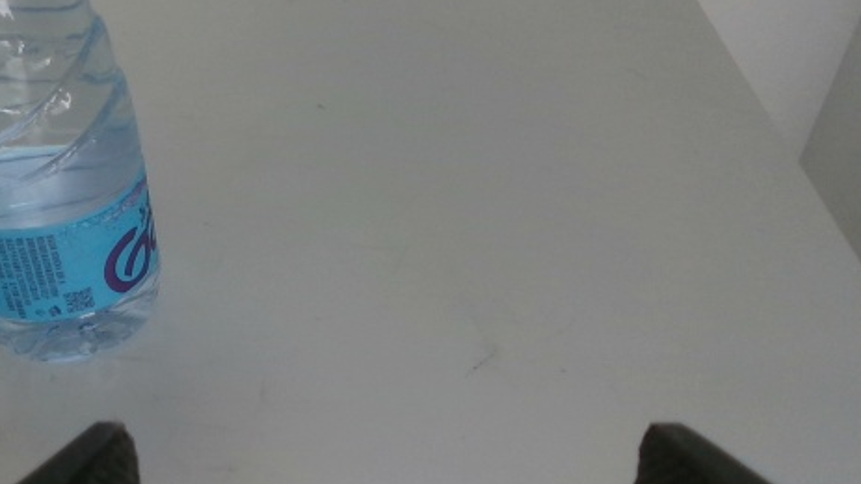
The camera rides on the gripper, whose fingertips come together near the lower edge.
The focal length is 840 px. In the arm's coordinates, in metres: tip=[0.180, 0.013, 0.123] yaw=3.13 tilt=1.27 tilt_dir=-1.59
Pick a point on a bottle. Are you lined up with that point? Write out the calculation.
Bottle: at (17, 112)
Where the gripper would land if lowered straight down: below the picture
Gap right in the picture ≈ -0.094 m
Gap up in the picture ≈ 0.125 m
Picture right, in the arm's axes = (cos(yaw), sin(yaw)) = (cos(3.13), sin(3.13)) = (-1.000, 0.012)
Picture up, in the arm's axes = (-sin(yaw), cos(yaw)) = (-0.012, -1.000)
Move = gap right × picture right + gap up × picture up = -0.094 × (-1.000, 0.012) + 0.125 × (-0.012, -1.000) = (0.092, -0.126) m
Target = tip + move = (0.180, 0.013) + (0.092, -0.126) = (0.272, -0.113) m
Distance to move = √(0.092² + (-0.126)²) = 0.156 m
Lined up (within 0.02 m)? 0.156 ≥ 0.02, so no
